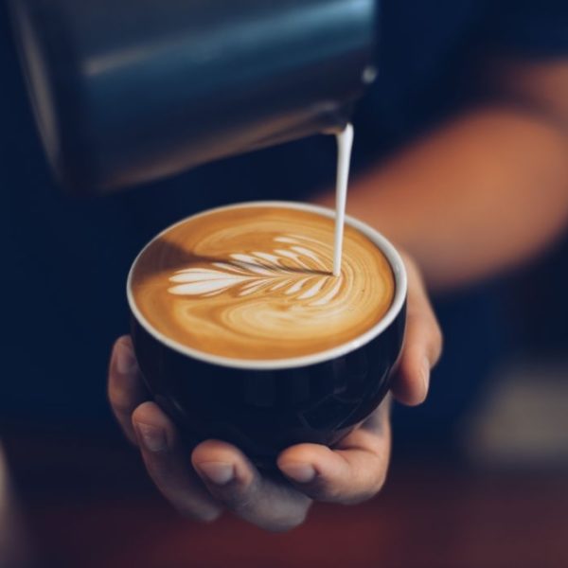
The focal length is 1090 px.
The white milk stream length? I need it in cm.

From one end to the other, the white milk stream is roughly 6.0 centimetres.

What's the as-the-crow-flies distance from the coffee cup rim at (x=291, y=360) to the black ceramic cup at (x=275, y=383)? I need it in cm.

The segment joining the coffee cup rim at (x=291, y=360) and the black ceramic cup at (x=275, y=383) has a length of 1.0 centimetres.

What's the white milk stream's width? I need it in cm.

The width across the white milk stream works out to 0.5 centimetres.

